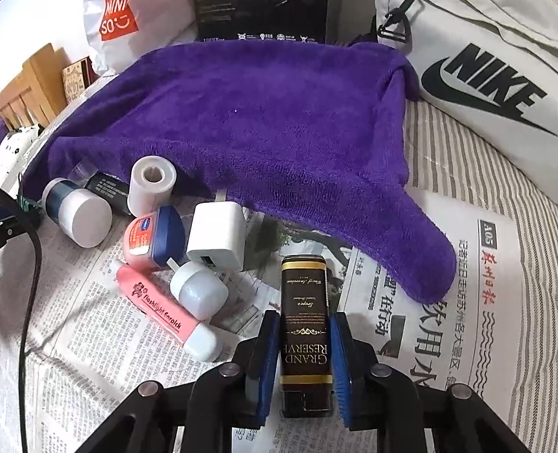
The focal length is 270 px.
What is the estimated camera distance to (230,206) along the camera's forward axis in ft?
0.442

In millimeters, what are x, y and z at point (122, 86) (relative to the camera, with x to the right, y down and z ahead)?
(-204, -183, 265)

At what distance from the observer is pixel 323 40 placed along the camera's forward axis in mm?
307

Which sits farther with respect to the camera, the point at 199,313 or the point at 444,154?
the point at 444,154

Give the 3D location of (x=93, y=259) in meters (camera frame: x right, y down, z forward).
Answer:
(-0.131, 0.019, 0.154)

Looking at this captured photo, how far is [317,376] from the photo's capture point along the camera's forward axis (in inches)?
3.75

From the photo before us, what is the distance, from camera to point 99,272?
0.147 m

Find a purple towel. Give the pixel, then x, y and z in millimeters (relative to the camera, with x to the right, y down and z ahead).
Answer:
(256,130), at (-19, -77, 203)

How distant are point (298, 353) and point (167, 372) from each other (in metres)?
0.070

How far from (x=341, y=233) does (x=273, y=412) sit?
9.9 cm

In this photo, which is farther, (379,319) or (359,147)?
(359,147)

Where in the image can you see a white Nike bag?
(516, 87)

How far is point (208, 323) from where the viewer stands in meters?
0.126

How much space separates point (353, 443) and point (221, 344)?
0.078m

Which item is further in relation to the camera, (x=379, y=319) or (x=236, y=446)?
(x=379, y=319)

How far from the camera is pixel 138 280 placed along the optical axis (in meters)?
0.130

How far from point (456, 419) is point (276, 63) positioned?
1.079 feet

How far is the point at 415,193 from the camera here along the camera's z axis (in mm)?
162

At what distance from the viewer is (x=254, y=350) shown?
85 millimetres
